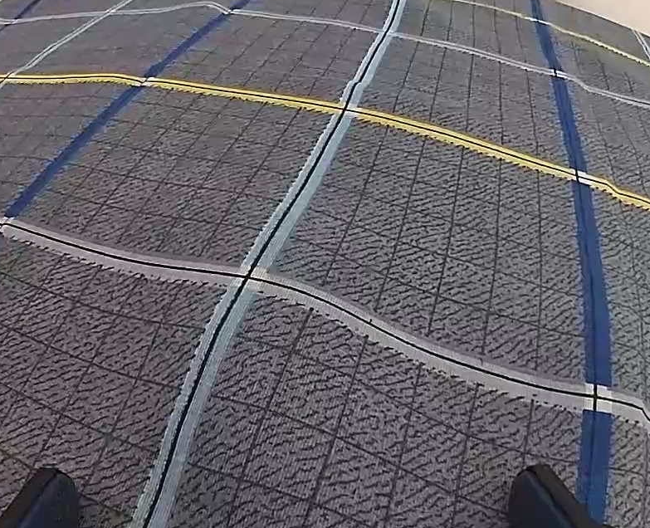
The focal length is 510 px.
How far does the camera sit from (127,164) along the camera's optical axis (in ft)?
0.622

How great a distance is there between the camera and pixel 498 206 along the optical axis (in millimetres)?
179

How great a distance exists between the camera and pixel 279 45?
0.269m

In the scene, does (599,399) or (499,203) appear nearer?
(599,399)

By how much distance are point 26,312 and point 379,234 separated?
115 millimetres

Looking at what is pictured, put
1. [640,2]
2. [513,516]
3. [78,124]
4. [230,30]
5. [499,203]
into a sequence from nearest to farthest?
[513,516]
[499,203]
[78,124]
[230,30]
[640,2]

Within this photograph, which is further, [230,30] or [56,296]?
[230,30]

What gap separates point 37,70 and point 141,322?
0.219 metres

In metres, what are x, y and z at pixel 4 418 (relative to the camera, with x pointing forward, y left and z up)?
(0.114, 0.087, -0.040)

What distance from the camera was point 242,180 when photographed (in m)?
0.181

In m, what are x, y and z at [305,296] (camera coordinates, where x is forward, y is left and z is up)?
(0.145, 0.005, -0.009)

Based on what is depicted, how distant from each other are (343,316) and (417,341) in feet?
0.071

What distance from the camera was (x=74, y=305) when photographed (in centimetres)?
14.2

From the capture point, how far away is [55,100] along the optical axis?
230 mm

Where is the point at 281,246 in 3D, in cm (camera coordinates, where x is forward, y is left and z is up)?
(15.9, 1.4, 0.5)

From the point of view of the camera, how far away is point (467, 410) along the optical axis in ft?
0.403

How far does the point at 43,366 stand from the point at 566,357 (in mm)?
150

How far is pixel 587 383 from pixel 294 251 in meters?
0.096

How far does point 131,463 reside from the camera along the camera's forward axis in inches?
4.28

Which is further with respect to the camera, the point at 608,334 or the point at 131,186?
the point at 131,186

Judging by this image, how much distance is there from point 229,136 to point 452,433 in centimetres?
14.4

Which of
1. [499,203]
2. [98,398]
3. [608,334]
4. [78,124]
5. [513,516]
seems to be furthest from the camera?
[78,124]

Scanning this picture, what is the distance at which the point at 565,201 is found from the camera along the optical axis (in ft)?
0.607
